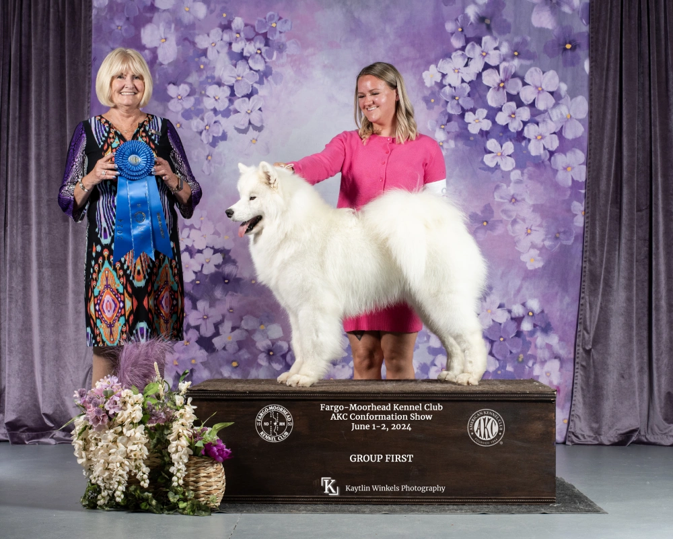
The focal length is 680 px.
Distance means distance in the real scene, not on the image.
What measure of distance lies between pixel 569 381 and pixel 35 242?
3.85m

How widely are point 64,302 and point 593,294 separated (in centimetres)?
369

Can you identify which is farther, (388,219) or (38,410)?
(38,410)

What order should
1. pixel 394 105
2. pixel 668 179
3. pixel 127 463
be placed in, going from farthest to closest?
pixel 668 179 → pixel 394 105 → pixel 127 463

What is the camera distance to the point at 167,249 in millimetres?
3447

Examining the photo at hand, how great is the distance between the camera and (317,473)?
296 centimetres

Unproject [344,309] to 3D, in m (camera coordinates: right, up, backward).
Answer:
(0.04, -0.19, -3.18)

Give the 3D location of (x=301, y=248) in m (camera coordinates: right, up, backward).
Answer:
(-0.16, 0.10, -3.09)

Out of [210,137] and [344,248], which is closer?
[344,248]

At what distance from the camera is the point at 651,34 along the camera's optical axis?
15.5 feet

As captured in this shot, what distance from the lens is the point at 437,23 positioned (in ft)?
15.7

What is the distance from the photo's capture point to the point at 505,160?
15.7 ft

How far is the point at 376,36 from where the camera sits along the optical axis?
4.78 m

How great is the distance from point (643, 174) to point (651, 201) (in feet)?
0.66

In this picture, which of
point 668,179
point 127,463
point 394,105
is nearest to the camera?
point 127,463

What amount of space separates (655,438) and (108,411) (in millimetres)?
3709

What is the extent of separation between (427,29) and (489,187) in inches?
46.9

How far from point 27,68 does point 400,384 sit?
140 inches

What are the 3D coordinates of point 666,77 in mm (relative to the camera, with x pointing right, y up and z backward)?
(2291, 1334, -4719)

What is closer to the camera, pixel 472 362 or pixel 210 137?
pixel 472 362

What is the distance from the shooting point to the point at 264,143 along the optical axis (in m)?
4.78

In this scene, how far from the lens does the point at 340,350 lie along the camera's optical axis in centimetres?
312

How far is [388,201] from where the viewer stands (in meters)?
3.09
